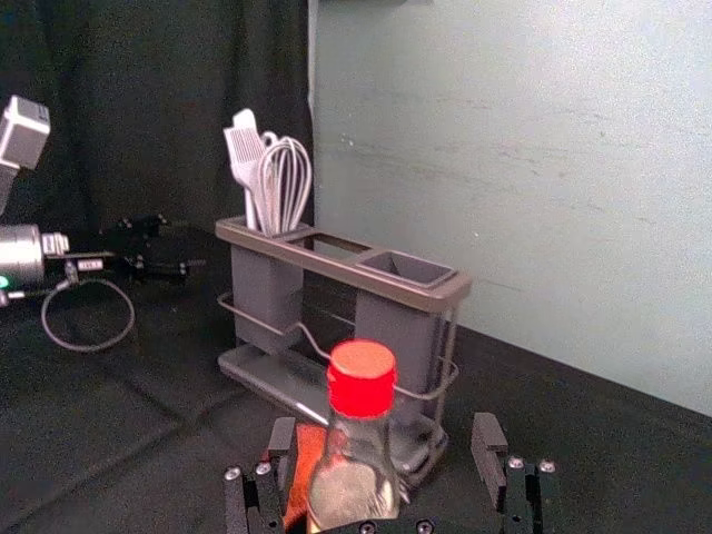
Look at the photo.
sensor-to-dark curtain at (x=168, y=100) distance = 86.2 cm
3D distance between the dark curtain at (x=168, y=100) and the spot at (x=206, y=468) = 75.6 cm
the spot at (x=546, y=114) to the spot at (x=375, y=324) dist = 59.3 cm
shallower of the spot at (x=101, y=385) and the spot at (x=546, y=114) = The spot at (x=101, y=385)
